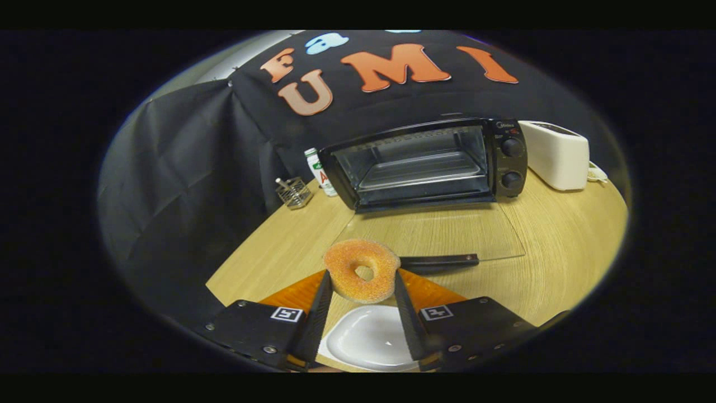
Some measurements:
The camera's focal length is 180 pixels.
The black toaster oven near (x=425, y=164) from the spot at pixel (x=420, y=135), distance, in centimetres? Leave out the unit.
14.5
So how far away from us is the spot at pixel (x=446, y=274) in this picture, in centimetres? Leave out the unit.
21.1
